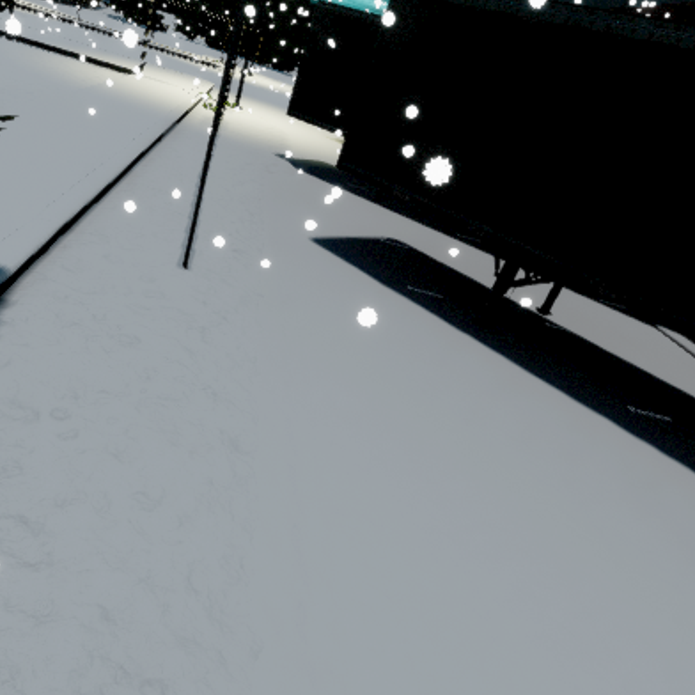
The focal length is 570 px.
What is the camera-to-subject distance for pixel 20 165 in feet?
25.9

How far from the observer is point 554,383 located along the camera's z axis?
804cm

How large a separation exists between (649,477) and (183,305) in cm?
533

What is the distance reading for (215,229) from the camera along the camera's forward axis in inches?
343

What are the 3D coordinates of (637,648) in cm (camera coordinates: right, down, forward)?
(194, 206, 418)

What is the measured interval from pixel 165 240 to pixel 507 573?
585 cm

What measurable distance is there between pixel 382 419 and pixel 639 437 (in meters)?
3.63

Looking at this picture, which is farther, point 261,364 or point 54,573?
point 261,364

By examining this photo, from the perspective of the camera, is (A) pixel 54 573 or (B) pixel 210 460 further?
(B) pixel 210 460

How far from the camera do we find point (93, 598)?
2.81m

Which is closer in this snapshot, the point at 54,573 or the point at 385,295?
the point at 54,573

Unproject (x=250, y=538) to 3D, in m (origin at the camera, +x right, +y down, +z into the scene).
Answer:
(-0.66, 1.27, 3.71)

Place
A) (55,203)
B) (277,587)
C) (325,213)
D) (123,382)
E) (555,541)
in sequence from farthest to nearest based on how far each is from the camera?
(325,213), (55,203), (555,541), (123,382), (277,587)

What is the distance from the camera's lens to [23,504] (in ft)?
10.2

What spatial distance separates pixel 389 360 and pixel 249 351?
1844 mm

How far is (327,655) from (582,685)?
1683mm

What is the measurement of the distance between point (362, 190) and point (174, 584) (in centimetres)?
1436

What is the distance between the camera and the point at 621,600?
4.56 m

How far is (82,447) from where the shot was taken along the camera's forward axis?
3689mm

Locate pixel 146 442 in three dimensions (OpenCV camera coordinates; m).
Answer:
(-1.47, 0.69, 3.96)

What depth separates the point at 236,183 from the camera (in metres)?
11.8

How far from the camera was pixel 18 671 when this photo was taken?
2372 mm

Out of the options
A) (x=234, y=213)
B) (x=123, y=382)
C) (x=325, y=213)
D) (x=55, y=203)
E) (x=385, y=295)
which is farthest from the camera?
(x=325, y=213)
